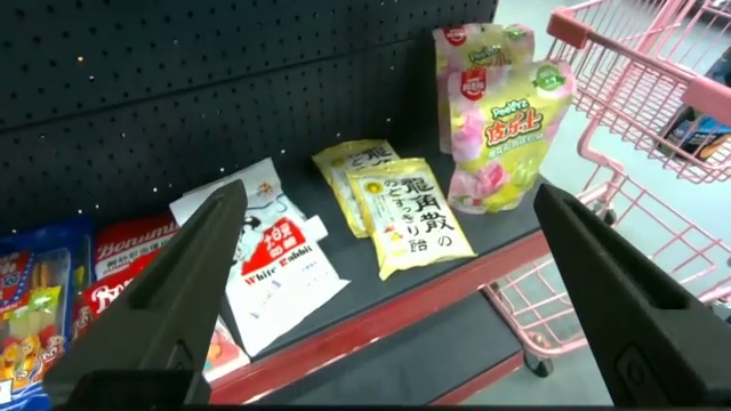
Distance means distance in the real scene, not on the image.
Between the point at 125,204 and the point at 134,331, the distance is 21.3 in.
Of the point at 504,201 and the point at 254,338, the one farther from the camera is the point at 504,201.
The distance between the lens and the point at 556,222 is 4.5 in.
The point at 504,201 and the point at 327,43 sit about 13.2 in from each other.
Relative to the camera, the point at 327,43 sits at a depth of 20.1 in.
